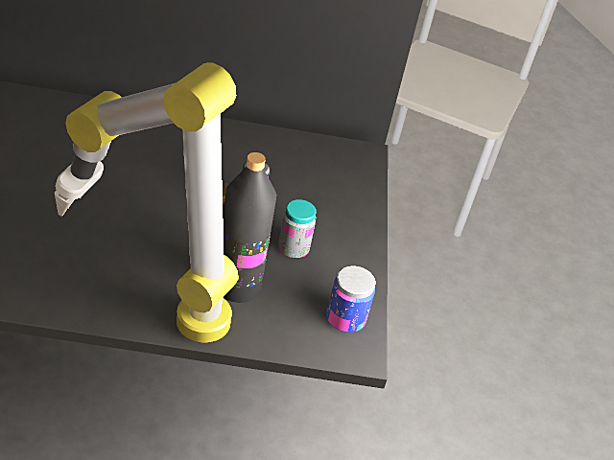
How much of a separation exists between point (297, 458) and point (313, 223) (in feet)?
2.985

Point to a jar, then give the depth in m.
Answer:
(297, 228), 1.696 m

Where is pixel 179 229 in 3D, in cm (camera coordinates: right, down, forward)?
(-25.5, -0.1, 176.8)

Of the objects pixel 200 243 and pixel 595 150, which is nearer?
pixel 200 243

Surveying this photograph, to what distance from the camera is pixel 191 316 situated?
1.559 m

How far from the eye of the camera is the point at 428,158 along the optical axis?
3447 mm

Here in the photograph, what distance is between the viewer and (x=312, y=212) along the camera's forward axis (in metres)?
1.702

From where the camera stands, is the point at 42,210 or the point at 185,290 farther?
the point at 42,210

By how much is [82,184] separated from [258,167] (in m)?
0.317

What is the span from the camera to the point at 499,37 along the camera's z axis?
13.945 feet

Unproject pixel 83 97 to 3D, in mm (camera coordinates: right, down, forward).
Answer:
(-516, -307, 2042)

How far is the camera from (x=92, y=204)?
5.848 feet

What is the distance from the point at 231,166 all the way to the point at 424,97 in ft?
3.809

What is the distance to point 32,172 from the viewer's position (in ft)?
5.994

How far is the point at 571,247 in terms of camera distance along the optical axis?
3.182 meters

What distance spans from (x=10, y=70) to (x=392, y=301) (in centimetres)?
136.7

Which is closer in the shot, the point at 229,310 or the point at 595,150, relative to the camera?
the point at 229,310

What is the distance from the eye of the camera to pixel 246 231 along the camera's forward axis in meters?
1.524
